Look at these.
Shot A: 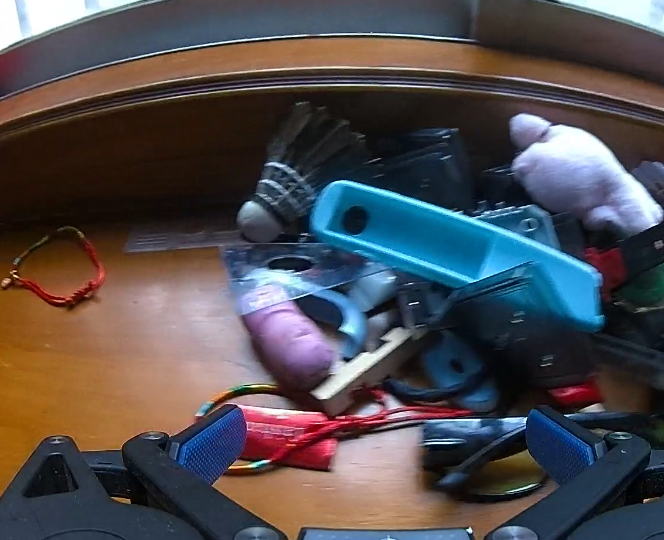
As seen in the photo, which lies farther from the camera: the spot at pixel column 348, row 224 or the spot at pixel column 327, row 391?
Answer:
The spot at pixel column 348, row 224.
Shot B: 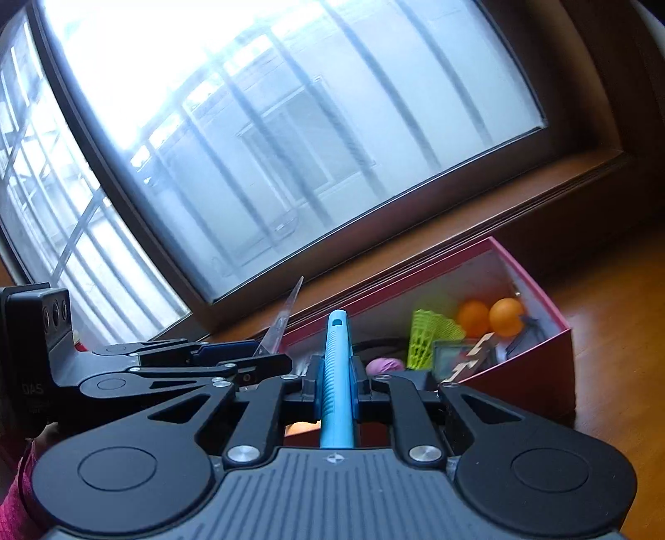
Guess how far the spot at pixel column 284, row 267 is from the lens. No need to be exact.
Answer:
485 mm.
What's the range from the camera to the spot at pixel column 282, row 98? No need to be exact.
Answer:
485 mm.
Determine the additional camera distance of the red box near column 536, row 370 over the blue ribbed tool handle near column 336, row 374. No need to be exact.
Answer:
41 mm.
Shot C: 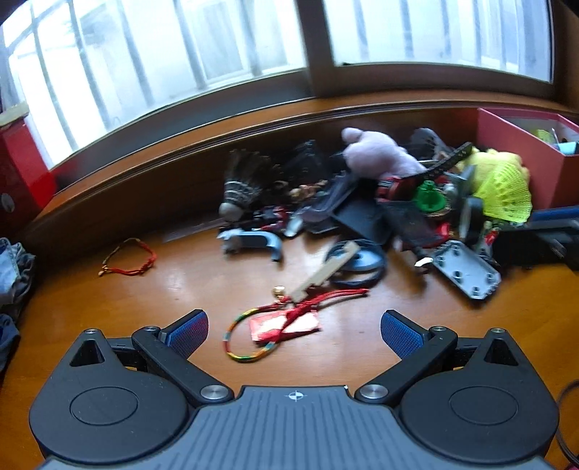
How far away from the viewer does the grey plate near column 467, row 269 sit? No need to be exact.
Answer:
217 mm.
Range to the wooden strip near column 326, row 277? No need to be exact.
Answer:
231 mm.
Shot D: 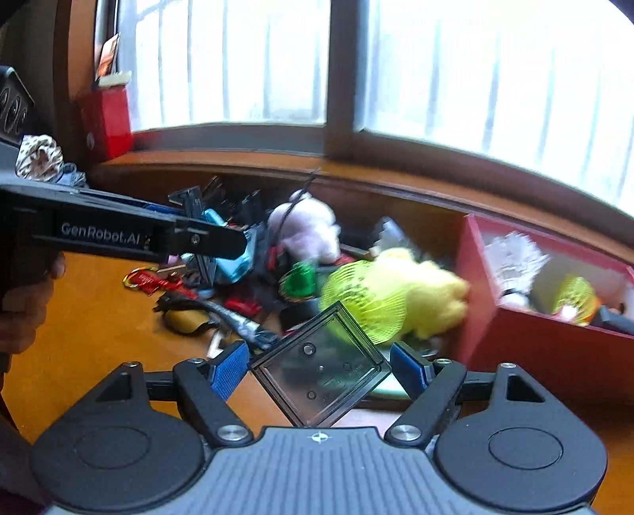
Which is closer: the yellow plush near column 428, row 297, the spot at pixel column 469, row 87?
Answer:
The yellow plush near column 428, row 297.
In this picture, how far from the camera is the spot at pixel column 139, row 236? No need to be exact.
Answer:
95 mm.
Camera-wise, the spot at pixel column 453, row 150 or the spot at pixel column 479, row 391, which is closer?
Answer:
The spot at pixel column 479, row 391.
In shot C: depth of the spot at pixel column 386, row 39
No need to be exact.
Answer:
443 mm.
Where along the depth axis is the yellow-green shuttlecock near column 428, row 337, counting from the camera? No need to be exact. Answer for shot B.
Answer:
299 mm.
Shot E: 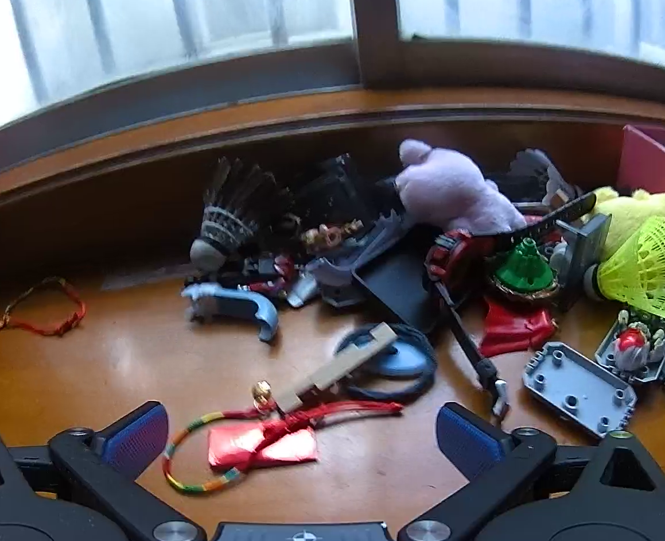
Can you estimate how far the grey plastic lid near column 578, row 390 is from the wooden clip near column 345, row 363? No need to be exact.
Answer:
136 mm.
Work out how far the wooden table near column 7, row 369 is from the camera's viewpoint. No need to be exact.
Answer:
264 mm.
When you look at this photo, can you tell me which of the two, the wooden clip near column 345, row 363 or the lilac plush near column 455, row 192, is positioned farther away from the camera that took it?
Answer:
The lilac plush.
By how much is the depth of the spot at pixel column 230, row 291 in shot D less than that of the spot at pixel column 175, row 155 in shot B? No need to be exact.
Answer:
243 mm.
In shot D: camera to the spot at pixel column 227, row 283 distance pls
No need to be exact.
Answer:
303 mm.
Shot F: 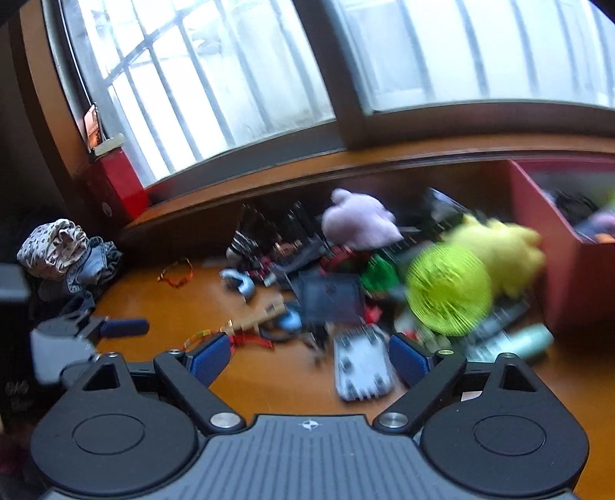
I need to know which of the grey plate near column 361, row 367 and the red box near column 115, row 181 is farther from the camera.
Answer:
The red box.
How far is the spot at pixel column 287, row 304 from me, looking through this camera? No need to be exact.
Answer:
311 mm.
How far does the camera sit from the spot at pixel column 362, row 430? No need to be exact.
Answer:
53 mm.
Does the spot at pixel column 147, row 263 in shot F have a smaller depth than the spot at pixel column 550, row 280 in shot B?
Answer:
No.
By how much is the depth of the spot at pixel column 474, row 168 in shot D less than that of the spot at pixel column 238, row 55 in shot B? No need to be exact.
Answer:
59 mm.
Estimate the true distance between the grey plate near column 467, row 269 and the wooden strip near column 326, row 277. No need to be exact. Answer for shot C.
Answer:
135 mm.
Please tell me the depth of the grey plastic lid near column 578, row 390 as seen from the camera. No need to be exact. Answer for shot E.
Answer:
209 mm.
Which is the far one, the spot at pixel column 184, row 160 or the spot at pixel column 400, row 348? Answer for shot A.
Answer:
The spot at pixel column 184, row 160.
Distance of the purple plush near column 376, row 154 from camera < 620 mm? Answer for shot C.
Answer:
Yes.
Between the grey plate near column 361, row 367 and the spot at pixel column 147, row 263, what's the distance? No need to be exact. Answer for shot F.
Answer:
588 mm.
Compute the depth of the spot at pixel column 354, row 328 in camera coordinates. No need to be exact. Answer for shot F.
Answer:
264 mm.
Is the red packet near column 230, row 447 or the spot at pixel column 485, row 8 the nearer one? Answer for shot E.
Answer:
The red packet near column 230, row 447.
